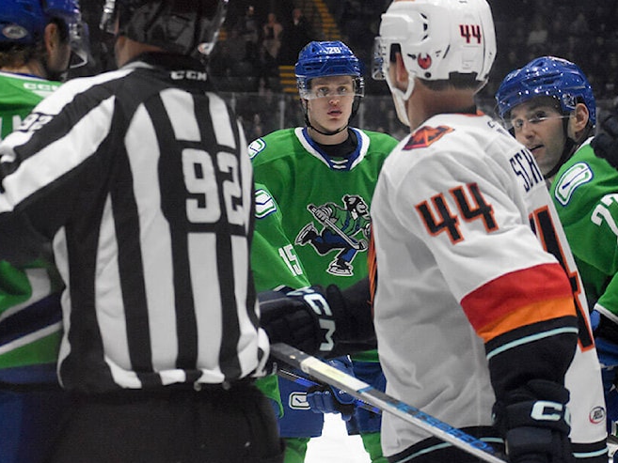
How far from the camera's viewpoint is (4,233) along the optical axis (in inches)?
112

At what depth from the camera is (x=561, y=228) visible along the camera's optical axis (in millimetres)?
3533

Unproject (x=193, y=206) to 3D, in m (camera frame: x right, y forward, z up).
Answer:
(-0.15, 3.00, 0.03)

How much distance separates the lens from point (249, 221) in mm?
3227

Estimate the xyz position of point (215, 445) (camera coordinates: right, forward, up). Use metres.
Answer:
(-0.12, 3.02, -0.29)

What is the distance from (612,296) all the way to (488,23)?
1.20 m

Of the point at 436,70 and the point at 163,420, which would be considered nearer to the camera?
the point at 163,420

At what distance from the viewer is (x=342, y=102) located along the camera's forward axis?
7.30 m

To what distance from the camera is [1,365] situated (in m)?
3.23

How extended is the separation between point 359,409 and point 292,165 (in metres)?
1.24

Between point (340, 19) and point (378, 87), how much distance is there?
4623mm

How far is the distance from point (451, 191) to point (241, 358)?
0.38 metres

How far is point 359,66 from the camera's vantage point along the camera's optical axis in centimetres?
752

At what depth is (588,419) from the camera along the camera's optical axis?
11.5 feet

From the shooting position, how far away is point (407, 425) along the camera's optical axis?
3451 mm

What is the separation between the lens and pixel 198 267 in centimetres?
301

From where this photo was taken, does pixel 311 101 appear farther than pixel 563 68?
Yes

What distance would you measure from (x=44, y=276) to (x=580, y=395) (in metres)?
0.87

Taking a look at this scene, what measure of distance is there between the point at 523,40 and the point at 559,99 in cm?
2387

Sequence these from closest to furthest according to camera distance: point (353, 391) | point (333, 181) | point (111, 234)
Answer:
point (111, 234)
point (353, 391)
point (333, 181)

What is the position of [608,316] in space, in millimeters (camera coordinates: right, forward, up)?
(626, 4722, -179)

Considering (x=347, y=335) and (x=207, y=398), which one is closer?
(x=207, y=398)

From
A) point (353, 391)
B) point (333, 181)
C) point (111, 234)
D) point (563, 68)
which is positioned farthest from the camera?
point (333, 181)
